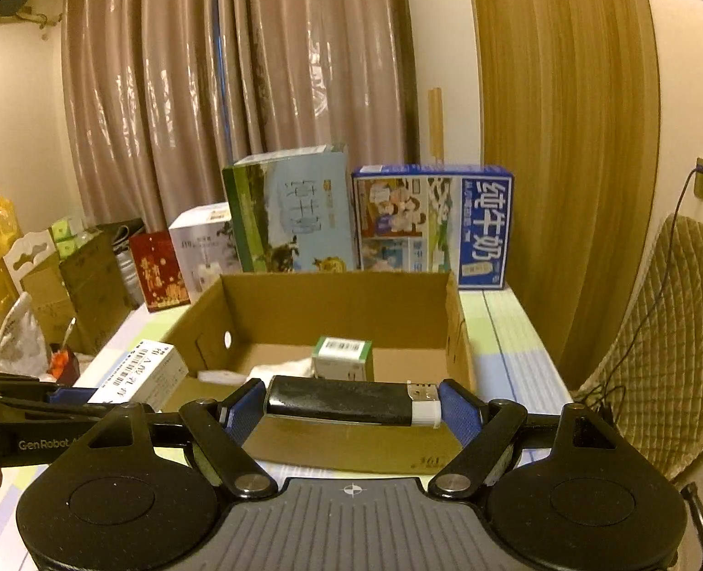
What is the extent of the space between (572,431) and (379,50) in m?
1.467

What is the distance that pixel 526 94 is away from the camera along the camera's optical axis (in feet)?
1.713

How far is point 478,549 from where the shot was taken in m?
0.037

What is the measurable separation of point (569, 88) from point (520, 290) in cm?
47.3

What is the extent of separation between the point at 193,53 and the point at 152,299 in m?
1.197

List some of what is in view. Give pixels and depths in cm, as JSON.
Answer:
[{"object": "black lighter", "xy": [353, 401], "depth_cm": 13.0}]

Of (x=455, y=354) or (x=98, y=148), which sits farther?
(x=98, y=148)

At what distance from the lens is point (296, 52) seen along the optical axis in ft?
3.777

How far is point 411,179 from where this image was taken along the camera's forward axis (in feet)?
1.779

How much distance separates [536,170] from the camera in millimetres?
593

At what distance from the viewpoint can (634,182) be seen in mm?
577

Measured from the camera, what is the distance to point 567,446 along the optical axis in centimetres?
6.0

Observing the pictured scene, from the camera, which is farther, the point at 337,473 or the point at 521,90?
the point at 521,90

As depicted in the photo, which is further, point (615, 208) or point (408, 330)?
point (615, 208)

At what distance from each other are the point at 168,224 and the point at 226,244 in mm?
1186

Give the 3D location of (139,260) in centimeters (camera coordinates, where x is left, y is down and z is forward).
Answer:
(42.6, -5.5, 59.1)

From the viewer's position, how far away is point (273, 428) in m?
0.297

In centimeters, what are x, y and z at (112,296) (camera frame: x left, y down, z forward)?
(100.7, 3.3, 118.1)
